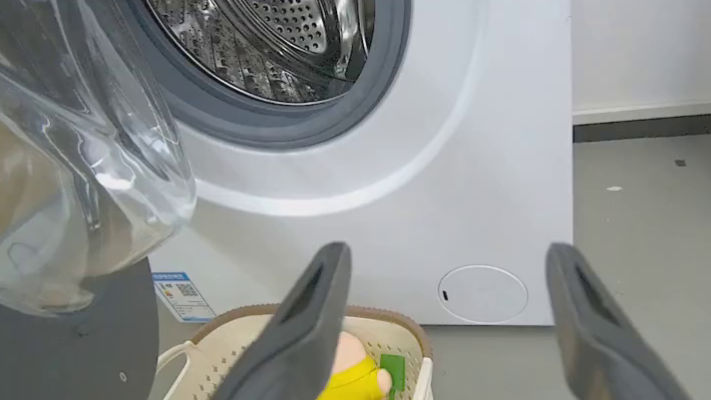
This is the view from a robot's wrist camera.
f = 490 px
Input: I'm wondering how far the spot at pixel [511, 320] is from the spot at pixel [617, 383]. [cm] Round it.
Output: 58
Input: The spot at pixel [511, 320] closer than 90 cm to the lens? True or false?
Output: True
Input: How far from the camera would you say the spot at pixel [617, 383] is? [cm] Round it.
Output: 7
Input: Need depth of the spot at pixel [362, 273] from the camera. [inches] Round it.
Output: 25
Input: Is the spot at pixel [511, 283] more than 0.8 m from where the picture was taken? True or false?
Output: False
